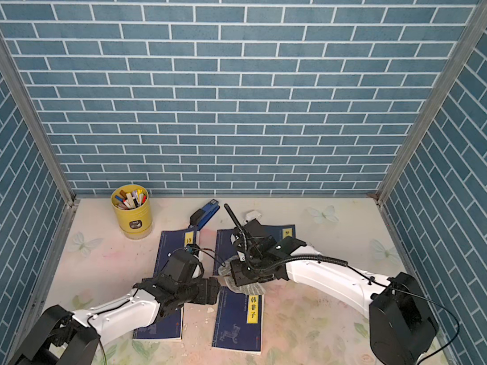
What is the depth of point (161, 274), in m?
0.71
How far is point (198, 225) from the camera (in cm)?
112.7
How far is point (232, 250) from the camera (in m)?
1.06
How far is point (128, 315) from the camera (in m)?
0.56
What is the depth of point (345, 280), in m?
0.55
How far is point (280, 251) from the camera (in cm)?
66.1
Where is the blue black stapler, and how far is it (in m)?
(198, 219), 1.108 m
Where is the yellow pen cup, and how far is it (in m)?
(133, 212), 1.004 m
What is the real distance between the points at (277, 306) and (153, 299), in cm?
45.0
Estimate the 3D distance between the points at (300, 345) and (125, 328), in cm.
51.9
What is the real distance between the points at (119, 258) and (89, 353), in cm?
62.1
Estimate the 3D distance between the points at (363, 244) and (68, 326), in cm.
95.1
